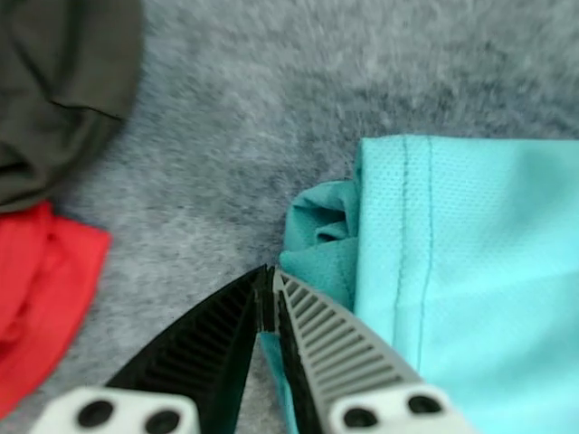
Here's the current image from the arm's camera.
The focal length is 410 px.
Q: From the camera's point of view, which is nearer: the dark shirt located at (63, 90) or pixel (37, 300)?
Options: the dark shirt located at (63, 90) | pixel (37, 300)
A: the dark shirt located at (63, 90)
Q: From the camera's point of view, which is nearer: pixel (378, 248) or pixel (232, 276)?
Options: pixel (232, 276) | pixel (378, 248)
A: pixel (378, 248)
Q: From the camera's point of view, which is nearer: pixel (144, 278) or pixel (503, 26)?
Options: pixel (144, 278) | pixel (503, 26)
A: pixel (503, 26)
Q: From the camera's point of view, which is nearer: the red shirt located at (36, 299) or pixel (145, 359)?
Options: the red shirt located at (36, 299) | pixel (145, 359)
A: pixel (145, 359)
Q: Please tell me the depth of pixel (304, 39) as seen from the camera.
Options: 130 mm | 245 mm | 69 mm
A: 130 mm
Q: distance pixel (144, 278) and the red shirt located at (36, 299)
Options: 58 mm | 25 mm | 89 mm | 38 mm
A: 38 mm
Q: If I drew a straight line from pixel (37, 300) to pixel (503, 26), how long would it be?
Options: 180 mm | 286 mm | 452 mm | 717 mm
A: 180 mm
Q: What distance separates pixel (232, 276) from the dark shirt located at (63, 90)?
Options: 81 mm | 117 mm | 169 mm
A: 81 mm
